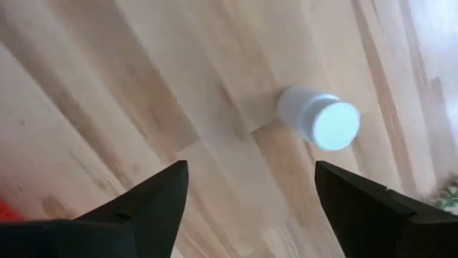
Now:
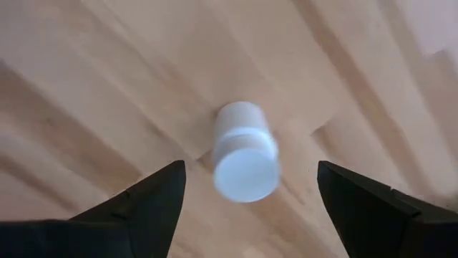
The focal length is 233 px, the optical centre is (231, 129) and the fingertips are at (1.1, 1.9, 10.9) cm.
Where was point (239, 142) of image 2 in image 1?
[331, 100]
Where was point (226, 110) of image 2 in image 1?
[293, 89]
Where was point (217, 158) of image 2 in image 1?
[309, 115]
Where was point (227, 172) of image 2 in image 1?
[324, 124]
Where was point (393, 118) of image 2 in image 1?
[401, 125]
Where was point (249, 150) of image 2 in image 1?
[344, 104]
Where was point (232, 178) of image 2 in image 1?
[329, 129]
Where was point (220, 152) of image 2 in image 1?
[314, 109]
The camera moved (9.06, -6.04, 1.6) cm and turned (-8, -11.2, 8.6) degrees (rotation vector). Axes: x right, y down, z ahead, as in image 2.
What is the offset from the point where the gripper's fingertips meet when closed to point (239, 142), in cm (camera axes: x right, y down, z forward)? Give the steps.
In image 1: (331, 100)
Lens distortion: small
Without the rotation = (331, 100) rotated by (8, 11.2, -8.6) degrees = (386, 40)
Parallax in x = 386 - 239 = 147 px
Pixels from centre = 386 - 231 = 155 px
Depth = (focal length × move right - pixels from centre × move ahead) / parallax = (233 × 9.06 - 155 × 1.6) / 147 = (2110.98 - 248) / 147 = 1862.98 / 147 = 12.7 cm
Right of the camera = (x - centre x) × depth / focal length = (239 - 231) × 12.7 / 233 = 0.4 cm
Down from the camera = (y - centre y) × depth / focal length = (142 - 129) × 12.7 / 233 = 0.7 cm
Offset = (right, down, depth) - fingertips = (0.4, 0.7, 12.7) - (1.1, 1.9, 10.9) = (-0.7, -1.2, 1.8) cm
Would closing now pinch that exact spot? no
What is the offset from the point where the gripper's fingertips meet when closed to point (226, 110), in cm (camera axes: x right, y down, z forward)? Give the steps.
In image 1: (293, 89)
Lens distortion: small
Without the rotation = (293, 89) rotated by (8, 11.2, -8.6) degrees = (338, 36)
Parallax in x = 338 - 226 = 112 px
Pixels from centre = 338 - 231 = 107 px
Depth = (focal length × move right - pixels from centre × move ahead) / parallax = (233 × 9.06 - 107 × 1.6) / 112 = (2110.98 - 171.2) / 112 = 1939.78 / 112 = 17.3 cm
Right of the camera = (x - centre x) × depth / focal length = (226 - 231) × 17.3 / 233 = -0.4 cm
Down from the camera = (y - centre y) × depth / focal length = (110 - 129) × 17.3 / 233 = -1.4 cm
Offset = (right, down, depth) - fingertips = (-0.4, -1.4, 17.3) - (1.1, 1.9, 10.9) = (-1.5, -3.3, 6.4) cm
Would closing now pinch that exact spot? no
